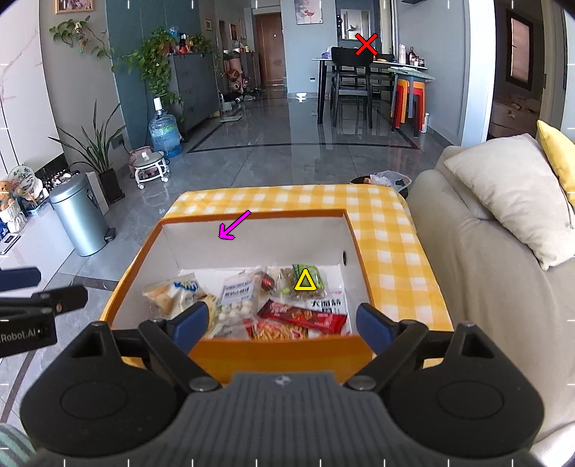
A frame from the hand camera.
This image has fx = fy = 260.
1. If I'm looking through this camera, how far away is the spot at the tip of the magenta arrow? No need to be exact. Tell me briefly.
Looks like 42 cm.
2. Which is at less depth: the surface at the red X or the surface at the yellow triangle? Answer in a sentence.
The surface at the yellow triangle is in front.
